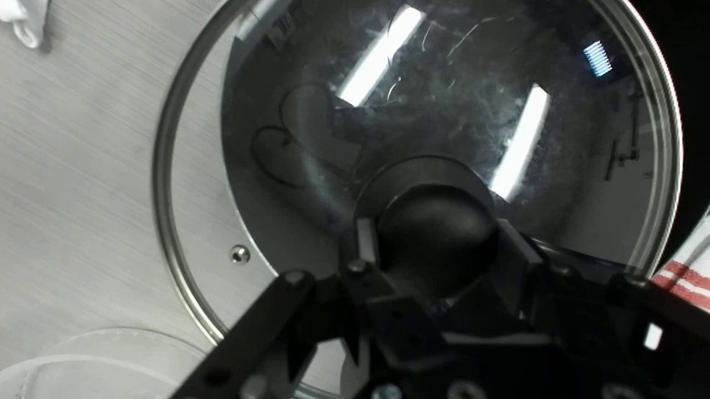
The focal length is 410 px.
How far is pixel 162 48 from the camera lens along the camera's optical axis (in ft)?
0.93

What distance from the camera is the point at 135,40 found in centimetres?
28.3

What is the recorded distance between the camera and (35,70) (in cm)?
29.4

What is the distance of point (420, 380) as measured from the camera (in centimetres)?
7.6

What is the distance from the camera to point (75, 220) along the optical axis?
332mm

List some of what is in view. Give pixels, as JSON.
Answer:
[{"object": "lid", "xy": [299, 232]}]

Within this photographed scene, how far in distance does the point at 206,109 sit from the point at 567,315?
27.1cm

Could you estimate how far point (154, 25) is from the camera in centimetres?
27.9

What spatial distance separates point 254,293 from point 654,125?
11.66 inches

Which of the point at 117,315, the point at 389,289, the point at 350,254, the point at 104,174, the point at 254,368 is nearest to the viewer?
the point at 254,368

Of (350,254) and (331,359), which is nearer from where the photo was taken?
(350,254)

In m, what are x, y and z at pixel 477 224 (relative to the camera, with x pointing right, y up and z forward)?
(0.045, -0.009, 0.150)

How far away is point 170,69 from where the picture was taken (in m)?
0.29

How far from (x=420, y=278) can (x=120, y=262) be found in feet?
0.96

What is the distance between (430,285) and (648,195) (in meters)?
0.13

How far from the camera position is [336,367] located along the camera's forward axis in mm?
365

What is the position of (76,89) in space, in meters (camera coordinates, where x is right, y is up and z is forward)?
(-0.204, 0.082, 0.297)

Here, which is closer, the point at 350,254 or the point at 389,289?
the point at 389,289
